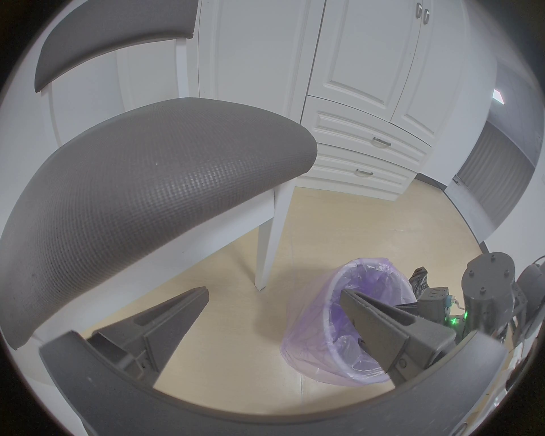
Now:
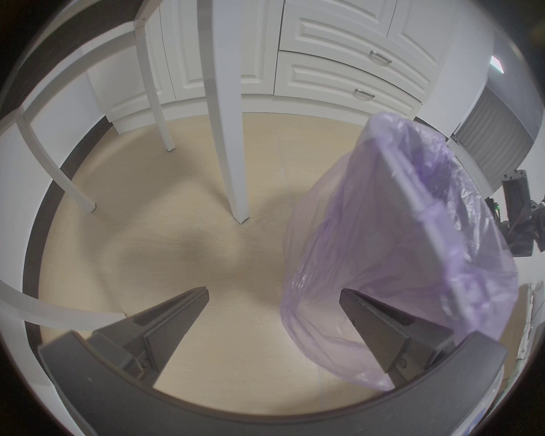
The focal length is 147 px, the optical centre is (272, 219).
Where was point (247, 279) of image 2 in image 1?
[261, 327]
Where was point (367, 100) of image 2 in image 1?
[366, 176]
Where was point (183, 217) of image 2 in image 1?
[218, 280]
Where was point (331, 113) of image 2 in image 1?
[335, 186]
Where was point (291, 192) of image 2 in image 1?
[294, 268]
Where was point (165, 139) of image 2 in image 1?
hidden
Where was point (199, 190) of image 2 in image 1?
[230, 260]
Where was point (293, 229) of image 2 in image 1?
[293, 297]
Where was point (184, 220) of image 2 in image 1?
[219, 283]
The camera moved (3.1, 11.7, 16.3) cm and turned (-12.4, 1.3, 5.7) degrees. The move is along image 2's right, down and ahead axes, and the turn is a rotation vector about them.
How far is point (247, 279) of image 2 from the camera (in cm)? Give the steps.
Same point in image 1: (261, 327)
Lens distortion: too large to triangulate
Depth by eye ~ 24.8 cm
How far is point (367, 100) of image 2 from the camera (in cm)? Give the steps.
Same point in image 1: (366, 176)
Lens distortion: too large to triangulate
Depth by eye ~ 48.3 cm
